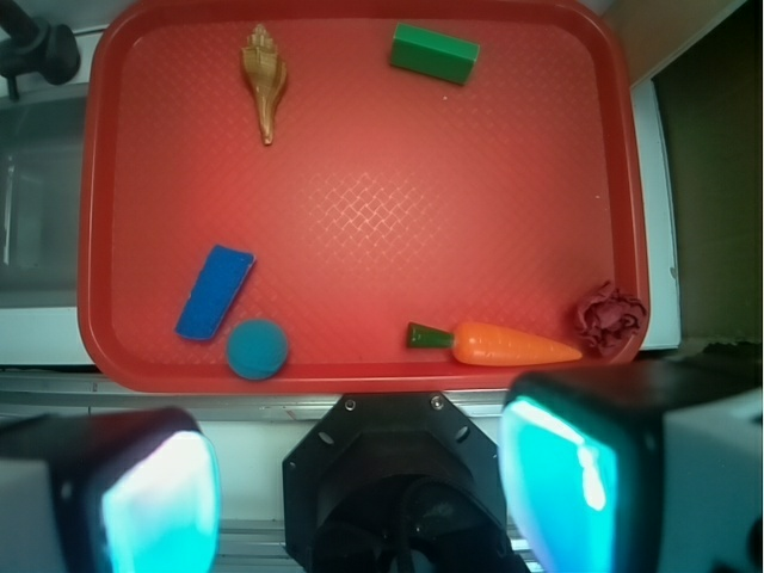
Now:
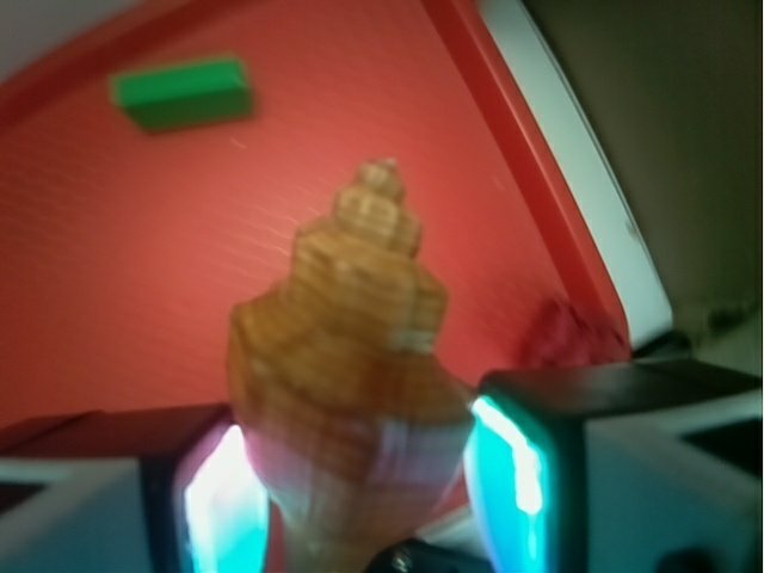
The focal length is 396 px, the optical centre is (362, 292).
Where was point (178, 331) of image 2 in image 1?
[353, 193]
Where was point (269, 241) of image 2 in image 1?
[436, 165]
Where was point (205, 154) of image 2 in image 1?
[420, 94]
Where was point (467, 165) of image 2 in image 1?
[582, 176]
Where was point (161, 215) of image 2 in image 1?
[376, 118]
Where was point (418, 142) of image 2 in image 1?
[557, 148]
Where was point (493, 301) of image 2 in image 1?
[564, 269]
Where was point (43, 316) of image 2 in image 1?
[267, 144]
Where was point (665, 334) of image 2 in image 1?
[669, 352]
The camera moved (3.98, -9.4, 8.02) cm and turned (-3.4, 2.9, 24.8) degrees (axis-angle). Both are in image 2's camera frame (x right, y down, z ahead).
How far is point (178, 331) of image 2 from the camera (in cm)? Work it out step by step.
In image 1: (353, 193)
Lens distortion: small
With the camera's turn undone = (353, 193) rotated by (3.4, -2.9, -24.8) degrees = (287, 185)
Shift in y = 185 - 331 = -146 px
Pixels from centre = 185 - 292 = -107 px
Depth = (focal length * move down - pixels from centre * move ahead) / shift = (396 * (-9.4) - (-107) * 8.02) / (-146) = (-3722.4 - (-858.14)) / (-146) = -2864.26 / (-146) = 19.6 cm
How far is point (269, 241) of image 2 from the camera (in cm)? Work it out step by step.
In image 1: (436, 165)
Lens distortion: small
With the camera's turn undone = (436, 165) rotated by (3.4, -2.9, -24.8) degrees = (351, 124)
Shift in y = 124 - 241 = -117 px
Pixels from centre = 124 - 292 = -168 px
Depth = (focal length * move down - pixels from centre * move ahead) / shift = (396 * (-9.4) - (-168) * 8.02) / (-117) = (-3722.4 - (-1347.36)) / (-117) = -2375.04 / (-117) = 20.3 cm
